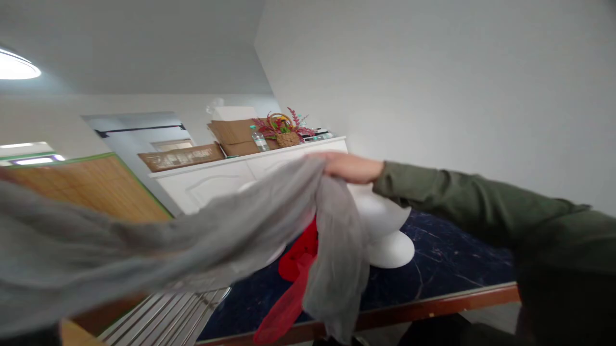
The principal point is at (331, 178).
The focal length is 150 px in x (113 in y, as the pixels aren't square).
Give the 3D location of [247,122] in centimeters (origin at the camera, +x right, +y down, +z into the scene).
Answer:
(-53.2, -46.9, 96.2)

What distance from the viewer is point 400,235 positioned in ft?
1.448

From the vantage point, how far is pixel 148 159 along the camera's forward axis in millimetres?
740

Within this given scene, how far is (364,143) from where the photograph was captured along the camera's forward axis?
4.437 feet

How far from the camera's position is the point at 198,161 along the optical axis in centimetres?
81.3

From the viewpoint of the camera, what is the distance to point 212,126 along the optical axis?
0.902m

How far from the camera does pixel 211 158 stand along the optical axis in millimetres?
836

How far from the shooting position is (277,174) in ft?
0.585

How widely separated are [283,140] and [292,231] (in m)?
0.958

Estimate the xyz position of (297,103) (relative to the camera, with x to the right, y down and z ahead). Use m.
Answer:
(-0.363, -1.083, 1.657)

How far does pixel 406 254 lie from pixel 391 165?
0.362m

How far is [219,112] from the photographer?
92.2 centimetres

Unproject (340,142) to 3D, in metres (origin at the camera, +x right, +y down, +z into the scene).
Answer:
(0.080, -0.398, 1.277)

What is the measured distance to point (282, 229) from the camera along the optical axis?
14.9 centimetres
